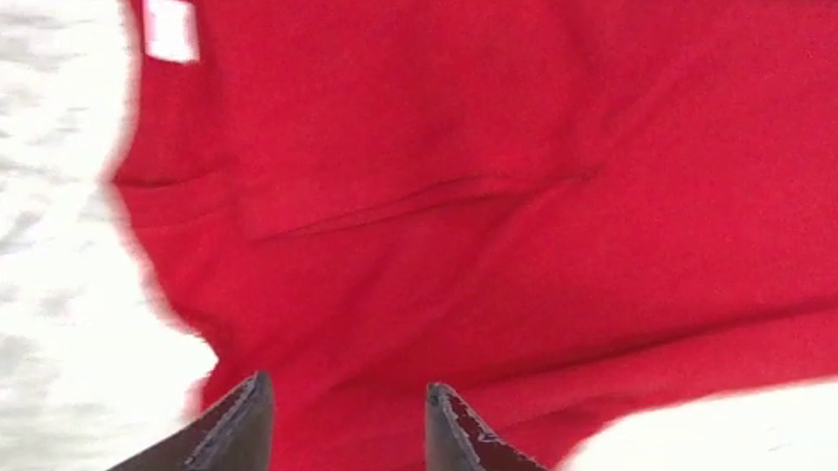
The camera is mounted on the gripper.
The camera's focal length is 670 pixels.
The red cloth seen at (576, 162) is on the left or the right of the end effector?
right
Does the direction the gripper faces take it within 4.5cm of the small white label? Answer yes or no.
no
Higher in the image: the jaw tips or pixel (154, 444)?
the jaw tips
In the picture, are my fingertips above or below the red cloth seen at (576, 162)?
below
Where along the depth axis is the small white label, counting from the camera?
approx. 31.0cm
